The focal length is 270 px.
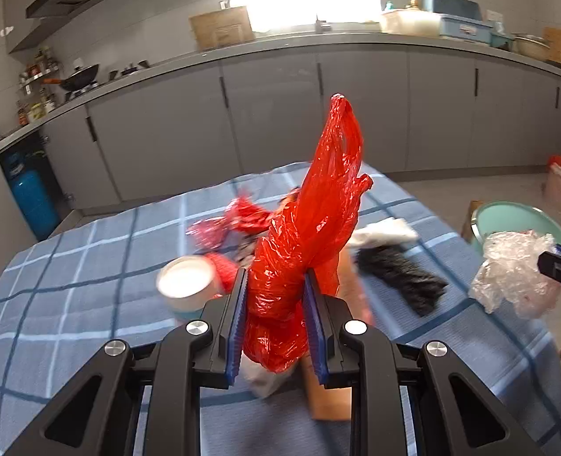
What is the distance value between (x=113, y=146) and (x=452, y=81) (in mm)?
1823

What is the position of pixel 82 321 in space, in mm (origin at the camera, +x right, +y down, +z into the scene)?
(-276, 138, 292)

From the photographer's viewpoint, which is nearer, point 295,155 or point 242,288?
point 242,288

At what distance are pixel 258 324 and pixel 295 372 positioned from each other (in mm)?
154

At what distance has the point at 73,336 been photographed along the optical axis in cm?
27.0

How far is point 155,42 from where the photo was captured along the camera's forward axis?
1365 millimetres

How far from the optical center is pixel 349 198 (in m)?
0.105

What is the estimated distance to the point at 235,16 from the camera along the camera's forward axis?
1195 millimetres

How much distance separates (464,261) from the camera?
0.296 meters

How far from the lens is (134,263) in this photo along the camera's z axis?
0.382 meters

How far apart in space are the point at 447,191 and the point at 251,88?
1119mm

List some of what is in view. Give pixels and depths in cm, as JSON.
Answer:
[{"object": "tabletop", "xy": [75, 273], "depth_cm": 37.3}]

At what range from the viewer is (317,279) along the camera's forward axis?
0.356ft

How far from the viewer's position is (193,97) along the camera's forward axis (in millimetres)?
1118

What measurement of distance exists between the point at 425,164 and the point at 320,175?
144.2cm

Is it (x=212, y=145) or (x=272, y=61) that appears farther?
(x=212, y=145)

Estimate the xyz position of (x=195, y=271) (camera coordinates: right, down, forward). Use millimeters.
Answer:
(-77, 40, 237)
